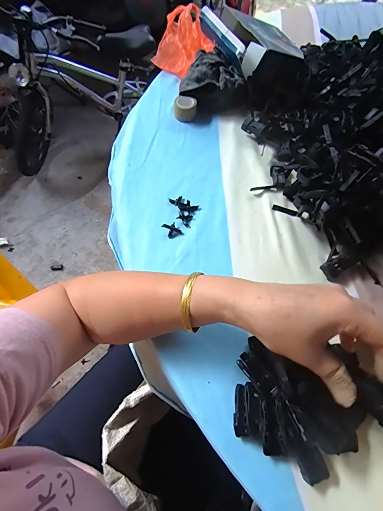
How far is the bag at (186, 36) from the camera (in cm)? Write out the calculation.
Edges: (150, 60), (199, 14)
Real size ~ 12.9 cm
Apparent size = sqrt((199 - 150)**2 + (60 - 14)**2) = 67 px
Focal length ~ 300 px
Distance = focal length * real size / apparent size = 300 * 12.9 / 67 = 57.8 cm
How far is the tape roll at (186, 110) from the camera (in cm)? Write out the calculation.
Edges: (185, 96), (185, 122)
Real size ~ 4.4 cm
Apparent size = 122 - 96 = 26 px
Distance = focal length * real size / apparent size = 300 * 4.4 / 26 = 50.8 cm
